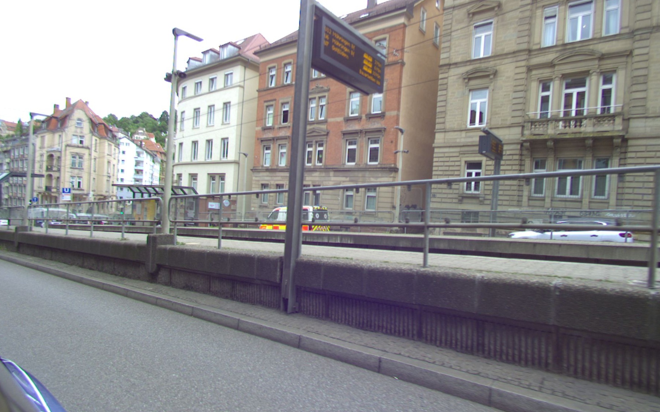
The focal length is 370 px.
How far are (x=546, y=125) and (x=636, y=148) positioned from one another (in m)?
3.86

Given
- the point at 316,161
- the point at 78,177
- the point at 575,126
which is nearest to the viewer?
the point at 575,126

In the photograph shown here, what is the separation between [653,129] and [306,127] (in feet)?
63.8

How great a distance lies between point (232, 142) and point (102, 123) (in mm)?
51742

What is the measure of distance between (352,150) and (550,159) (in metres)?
14.3

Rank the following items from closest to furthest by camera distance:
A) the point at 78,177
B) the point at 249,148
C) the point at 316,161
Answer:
the point at 316,161, the point at 249,148, the point at 78,177

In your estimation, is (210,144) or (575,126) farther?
(210,144)

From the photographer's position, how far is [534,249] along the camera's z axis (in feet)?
33.0

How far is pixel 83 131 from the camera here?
65832 millimetres

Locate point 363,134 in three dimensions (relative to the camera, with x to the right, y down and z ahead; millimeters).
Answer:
(2407, -4999, 26413)

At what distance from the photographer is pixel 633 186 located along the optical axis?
56.5 feet

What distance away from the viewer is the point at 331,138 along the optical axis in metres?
28.2

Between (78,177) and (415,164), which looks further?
(78,177)

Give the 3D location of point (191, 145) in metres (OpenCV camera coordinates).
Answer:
(-15.14, -6.36, 40.08)

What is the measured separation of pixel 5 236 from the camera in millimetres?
13533

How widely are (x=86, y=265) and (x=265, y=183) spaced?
23.9 metres

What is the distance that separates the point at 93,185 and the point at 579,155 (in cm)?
7687

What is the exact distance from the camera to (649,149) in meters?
16.9

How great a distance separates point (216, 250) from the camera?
18.5ft

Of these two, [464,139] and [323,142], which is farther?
[323,142]

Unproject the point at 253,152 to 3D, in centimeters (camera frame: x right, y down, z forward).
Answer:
(-771, -524, 3729)

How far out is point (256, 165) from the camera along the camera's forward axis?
33370 millimetres

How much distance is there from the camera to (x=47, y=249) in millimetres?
10725
